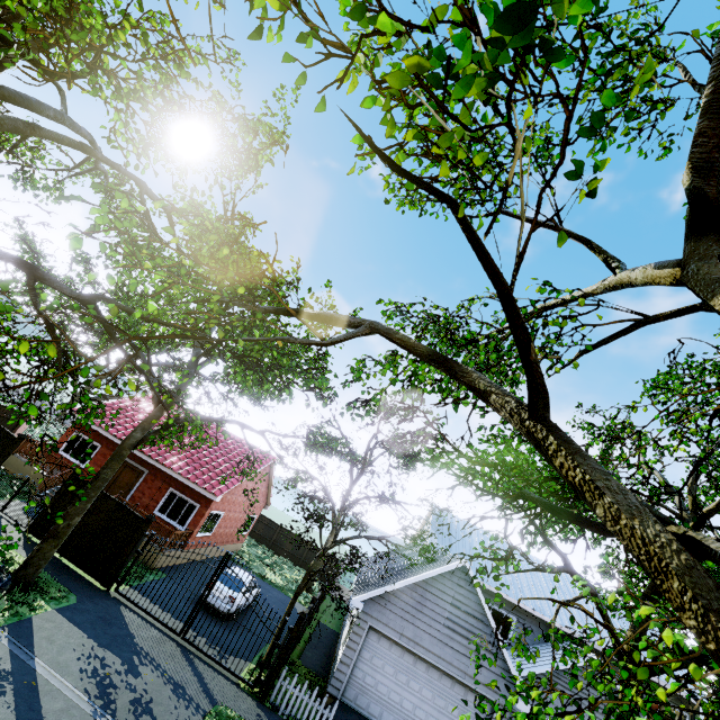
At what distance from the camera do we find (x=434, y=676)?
43.2 ft

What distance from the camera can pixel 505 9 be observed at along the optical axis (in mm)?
1135

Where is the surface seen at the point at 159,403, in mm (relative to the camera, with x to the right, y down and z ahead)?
(-7535, 1625, 13508)

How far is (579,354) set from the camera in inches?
207

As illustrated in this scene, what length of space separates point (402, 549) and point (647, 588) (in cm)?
1975

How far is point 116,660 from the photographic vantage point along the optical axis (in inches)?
388

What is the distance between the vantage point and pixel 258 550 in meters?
31.2

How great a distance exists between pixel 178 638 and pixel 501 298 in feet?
51.2

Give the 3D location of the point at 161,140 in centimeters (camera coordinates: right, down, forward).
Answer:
(-350, -388, 635)

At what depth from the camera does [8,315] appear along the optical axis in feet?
27.0

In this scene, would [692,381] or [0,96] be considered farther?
[692,381]

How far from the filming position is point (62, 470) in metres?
18.2

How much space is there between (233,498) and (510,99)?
23609 millimetres

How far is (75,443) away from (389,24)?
25.9 m

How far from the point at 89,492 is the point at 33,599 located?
301cm

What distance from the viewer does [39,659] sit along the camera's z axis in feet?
28.6

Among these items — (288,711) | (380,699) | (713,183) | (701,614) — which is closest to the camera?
(701,614)

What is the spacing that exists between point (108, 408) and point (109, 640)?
1534cm

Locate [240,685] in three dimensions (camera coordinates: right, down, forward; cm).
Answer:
(-388, 1055, 1166)

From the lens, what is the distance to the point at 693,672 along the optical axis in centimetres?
297

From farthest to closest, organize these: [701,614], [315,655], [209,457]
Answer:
[209,457] → [315,655] → [701,614]

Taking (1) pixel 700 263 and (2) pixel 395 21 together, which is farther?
(1) pixel 700 263

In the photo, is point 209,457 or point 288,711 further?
point 209,457
